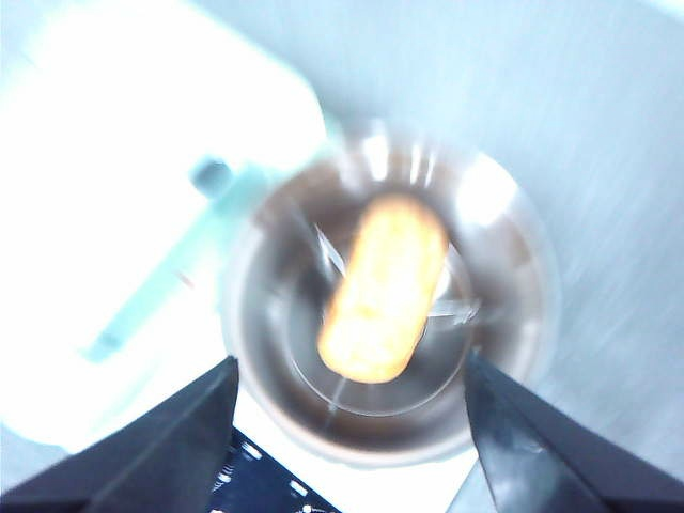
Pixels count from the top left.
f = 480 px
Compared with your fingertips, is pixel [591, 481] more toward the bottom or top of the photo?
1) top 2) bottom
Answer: 2
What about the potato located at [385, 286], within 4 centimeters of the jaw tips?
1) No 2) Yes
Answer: 1
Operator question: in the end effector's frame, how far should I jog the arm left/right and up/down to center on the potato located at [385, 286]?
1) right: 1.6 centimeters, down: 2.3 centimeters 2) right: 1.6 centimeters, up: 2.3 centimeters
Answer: 1
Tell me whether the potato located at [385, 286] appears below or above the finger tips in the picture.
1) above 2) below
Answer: 1
